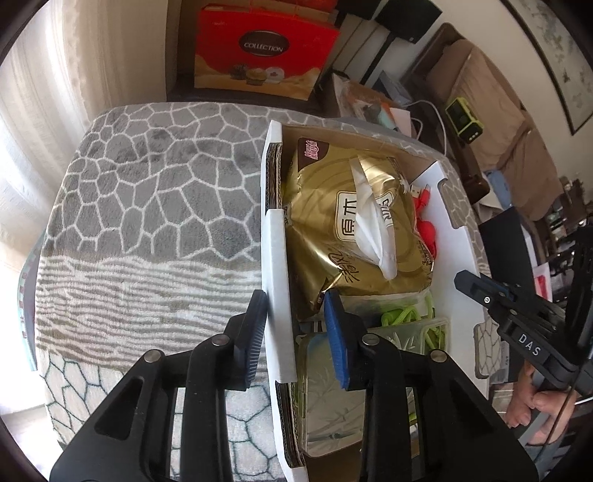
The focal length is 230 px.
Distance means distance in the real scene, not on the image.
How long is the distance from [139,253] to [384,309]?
0.194 meters

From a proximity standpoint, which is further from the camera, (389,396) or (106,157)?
(106,157)

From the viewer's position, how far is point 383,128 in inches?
14.16

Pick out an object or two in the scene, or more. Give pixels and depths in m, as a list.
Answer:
- grey blanket [148, 185]: 0.174 m
- tissue pack [352, 230]: 0.137 m
- cardboard box [276, 259]: 0.117 m

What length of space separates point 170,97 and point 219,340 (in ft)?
2.072

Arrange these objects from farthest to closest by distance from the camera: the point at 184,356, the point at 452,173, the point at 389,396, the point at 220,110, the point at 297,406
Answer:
the point at 452,173 → the point at 220,110 → the point at 297,406 → the point at 184,356 → the point at 389,396

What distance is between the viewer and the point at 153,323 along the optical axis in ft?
0.454

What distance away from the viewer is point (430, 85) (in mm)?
719

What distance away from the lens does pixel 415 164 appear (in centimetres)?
20.4

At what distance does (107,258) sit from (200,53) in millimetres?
521

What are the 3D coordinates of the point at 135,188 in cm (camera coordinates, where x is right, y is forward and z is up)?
(-14.5, 16.9, 4.7)

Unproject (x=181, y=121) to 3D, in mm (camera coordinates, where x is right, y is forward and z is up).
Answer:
(-125, 207, 131)

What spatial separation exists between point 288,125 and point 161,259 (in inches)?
5.67

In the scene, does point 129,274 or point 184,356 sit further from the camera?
point 129,274

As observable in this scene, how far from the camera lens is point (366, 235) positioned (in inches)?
5.31

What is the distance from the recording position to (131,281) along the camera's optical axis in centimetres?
14.3

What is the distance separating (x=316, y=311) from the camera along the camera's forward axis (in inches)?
5.18

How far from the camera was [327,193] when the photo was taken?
0.148m
